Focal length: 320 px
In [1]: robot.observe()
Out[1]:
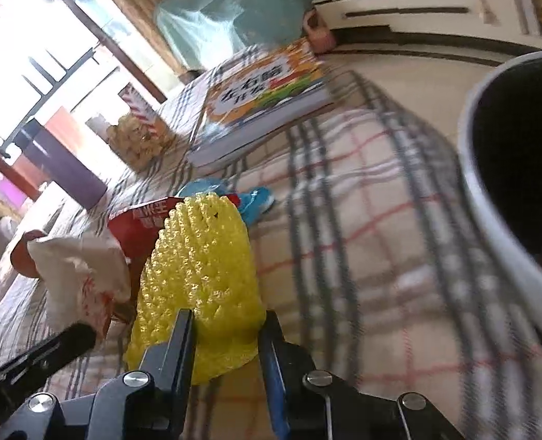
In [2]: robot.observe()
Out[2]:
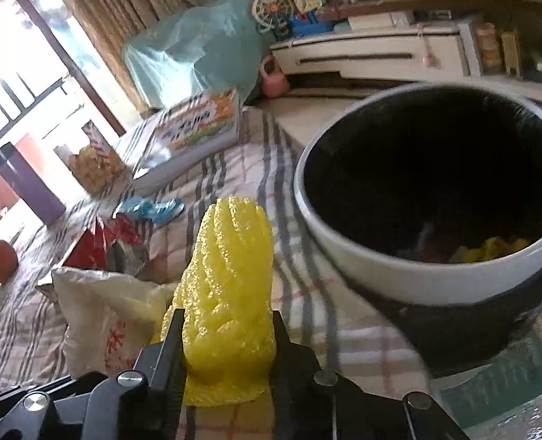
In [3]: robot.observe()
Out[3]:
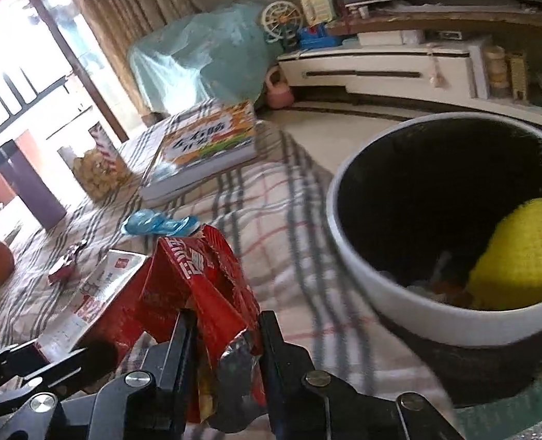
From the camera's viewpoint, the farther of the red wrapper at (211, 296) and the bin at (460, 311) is the bin.
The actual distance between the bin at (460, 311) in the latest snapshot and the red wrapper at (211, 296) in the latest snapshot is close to 10.8 centimetres.
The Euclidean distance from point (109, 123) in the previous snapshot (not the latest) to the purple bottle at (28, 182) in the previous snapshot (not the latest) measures 220.3 centimetres.
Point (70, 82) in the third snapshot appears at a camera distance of 302.3 centimetres.
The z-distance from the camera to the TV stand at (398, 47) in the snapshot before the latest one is 113.6 centimetres.
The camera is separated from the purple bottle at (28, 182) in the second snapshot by 48.3 centimetres.
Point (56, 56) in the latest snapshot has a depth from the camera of 275.5 centimetres.
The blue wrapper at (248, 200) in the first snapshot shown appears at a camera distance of 22.4 centimetres.
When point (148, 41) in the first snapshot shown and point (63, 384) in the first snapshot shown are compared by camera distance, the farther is point (148, 41) in the first snapshot shown.
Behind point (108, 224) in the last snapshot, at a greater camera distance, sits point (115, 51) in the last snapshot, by 161.0 centimetres.
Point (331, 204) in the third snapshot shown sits 20.9 centimetres from the camera.
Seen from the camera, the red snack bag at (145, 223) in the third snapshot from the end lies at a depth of 17.6 centimetres.
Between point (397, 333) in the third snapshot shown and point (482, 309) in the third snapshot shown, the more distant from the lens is point (482, 309) in the third snapshot shown.
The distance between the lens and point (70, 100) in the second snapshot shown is 312.4 centimetres.
